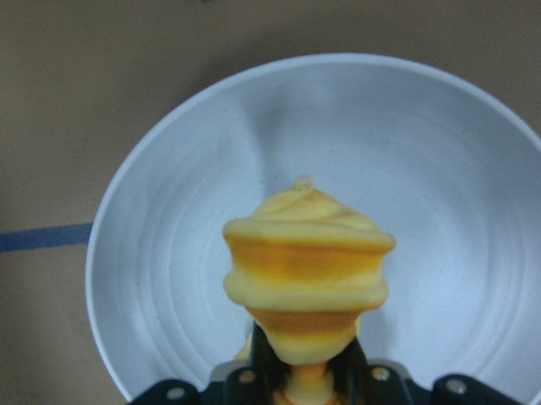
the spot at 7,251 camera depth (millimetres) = 187
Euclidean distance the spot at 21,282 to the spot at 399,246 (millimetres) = 183
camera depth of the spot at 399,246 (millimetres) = 177
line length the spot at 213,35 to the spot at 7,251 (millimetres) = 142
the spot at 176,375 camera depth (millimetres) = 187
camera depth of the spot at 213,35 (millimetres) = 156
